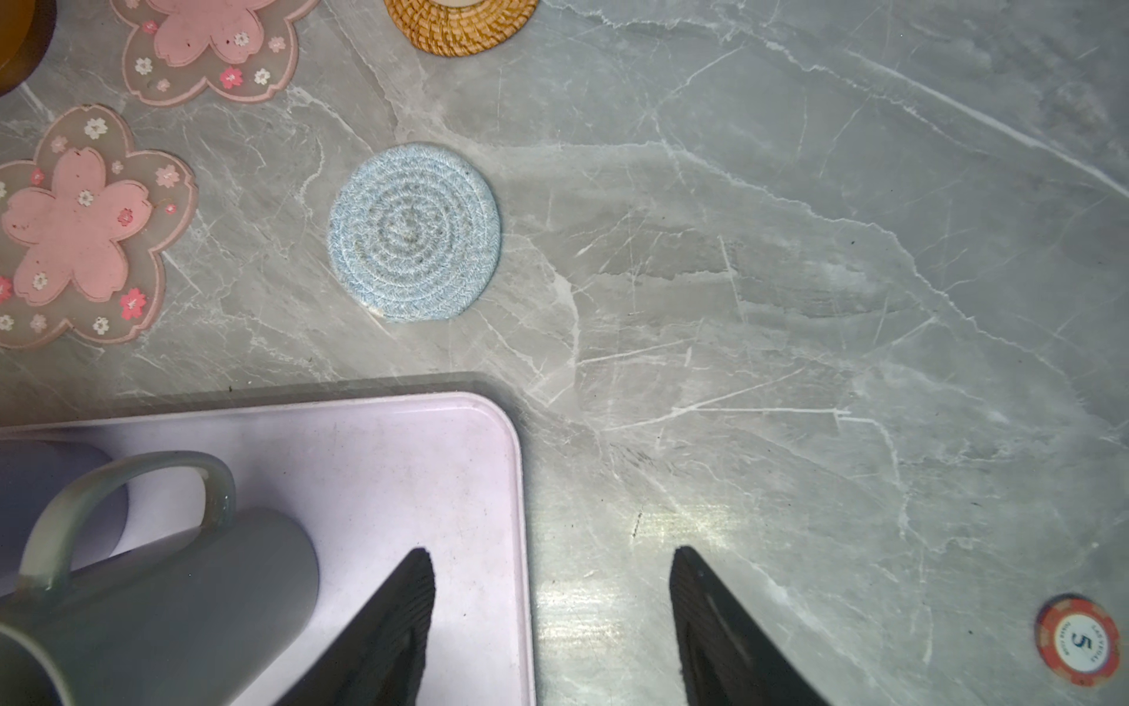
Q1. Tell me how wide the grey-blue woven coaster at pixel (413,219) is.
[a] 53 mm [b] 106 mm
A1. b

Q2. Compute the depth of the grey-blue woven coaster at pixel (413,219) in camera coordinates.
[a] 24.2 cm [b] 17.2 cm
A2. a

